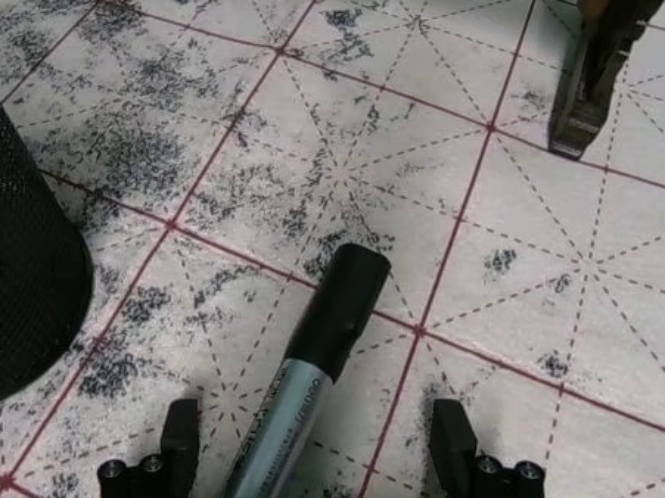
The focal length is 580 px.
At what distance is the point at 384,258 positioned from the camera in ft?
0.65

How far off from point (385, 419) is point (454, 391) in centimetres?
2.5

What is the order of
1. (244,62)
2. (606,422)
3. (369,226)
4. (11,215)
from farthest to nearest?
(244,62)
(369,226)
(606,422)
(11,215)

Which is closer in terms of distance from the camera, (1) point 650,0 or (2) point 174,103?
(1) point 650,0

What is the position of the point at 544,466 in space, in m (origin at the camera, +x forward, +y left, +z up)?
(0.184, -0.065, -0.067)

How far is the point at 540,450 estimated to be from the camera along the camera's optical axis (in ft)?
0.61

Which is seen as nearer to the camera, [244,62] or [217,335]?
[217,335]

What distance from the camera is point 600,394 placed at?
196 mm

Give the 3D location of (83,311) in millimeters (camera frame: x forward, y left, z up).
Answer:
(195, 86, -22)

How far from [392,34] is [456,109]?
5.2cm

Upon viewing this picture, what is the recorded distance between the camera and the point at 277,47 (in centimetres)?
26.3

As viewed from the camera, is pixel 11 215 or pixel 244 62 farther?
pixel 244 62

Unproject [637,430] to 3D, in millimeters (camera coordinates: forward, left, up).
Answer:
(191, -97, -58)

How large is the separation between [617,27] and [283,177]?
0.456 ft

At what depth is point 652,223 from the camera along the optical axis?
23.1 centimetres

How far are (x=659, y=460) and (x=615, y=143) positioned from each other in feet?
0.42

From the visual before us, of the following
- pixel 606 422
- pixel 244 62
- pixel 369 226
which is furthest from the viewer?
pixel 244 62

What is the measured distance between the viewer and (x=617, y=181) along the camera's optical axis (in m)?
0.24

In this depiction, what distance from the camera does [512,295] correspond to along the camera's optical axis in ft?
0.70

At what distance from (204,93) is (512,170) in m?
0.13

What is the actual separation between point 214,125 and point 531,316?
5.67 inches

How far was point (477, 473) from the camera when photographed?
14.6 centimetres

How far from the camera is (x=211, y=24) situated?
0.27 meters
